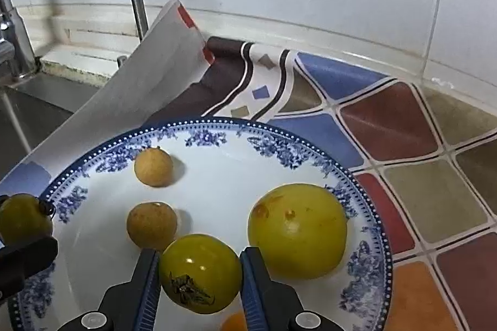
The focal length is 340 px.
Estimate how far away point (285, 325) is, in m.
0.078
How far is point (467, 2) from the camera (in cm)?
17.0
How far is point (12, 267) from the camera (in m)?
0.115
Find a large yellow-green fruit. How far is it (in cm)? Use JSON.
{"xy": [299, 223], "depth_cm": 14.1}
